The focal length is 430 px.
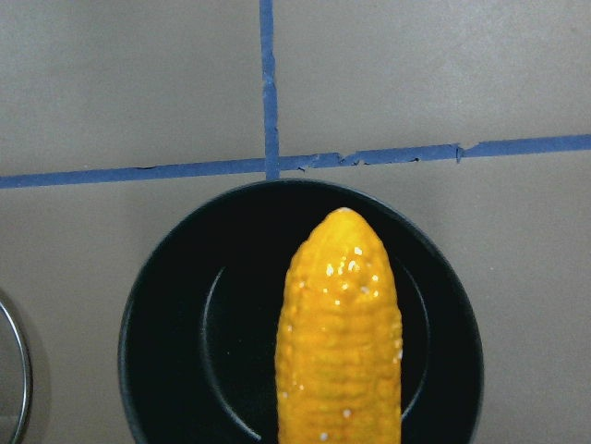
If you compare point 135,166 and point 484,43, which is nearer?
point 484,43

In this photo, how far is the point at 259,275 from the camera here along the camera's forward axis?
29.8cm

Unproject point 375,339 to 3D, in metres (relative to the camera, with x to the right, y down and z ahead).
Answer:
(0.031, 0.048, 0.170)

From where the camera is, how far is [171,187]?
318 millimetres

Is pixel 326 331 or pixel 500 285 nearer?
pixel 326 331

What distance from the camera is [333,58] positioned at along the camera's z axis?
307mm

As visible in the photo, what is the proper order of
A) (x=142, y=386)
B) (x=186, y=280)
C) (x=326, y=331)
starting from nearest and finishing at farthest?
1. (x=326, y=331)
2. (x=142, y=386)
3. (x=186, y=280)

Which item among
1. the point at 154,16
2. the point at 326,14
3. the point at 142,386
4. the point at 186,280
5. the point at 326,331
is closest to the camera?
the point at 326,331

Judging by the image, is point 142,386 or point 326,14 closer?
point 142,386

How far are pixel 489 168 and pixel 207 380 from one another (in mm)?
236

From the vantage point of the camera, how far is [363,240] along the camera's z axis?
0.587ft

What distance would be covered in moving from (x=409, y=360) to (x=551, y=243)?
0.117 metres

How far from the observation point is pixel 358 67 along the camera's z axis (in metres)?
0.303

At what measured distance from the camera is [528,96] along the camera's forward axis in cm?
28.1

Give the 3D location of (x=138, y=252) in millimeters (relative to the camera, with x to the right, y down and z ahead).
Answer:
(-118, 23, 318)

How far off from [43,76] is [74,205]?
0.370 feet

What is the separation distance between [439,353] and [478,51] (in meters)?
0.202

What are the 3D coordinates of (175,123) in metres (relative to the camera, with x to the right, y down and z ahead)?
(-0.091, -0.073, 0.323)

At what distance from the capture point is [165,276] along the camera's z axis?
244 mm

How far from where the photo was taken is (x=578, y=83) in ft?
0.908

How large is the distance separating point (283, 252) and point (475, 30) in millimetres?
201

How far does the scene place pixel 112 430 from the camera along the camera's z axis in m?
0.307

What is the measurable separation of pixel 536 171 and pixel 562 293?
3.11 inches
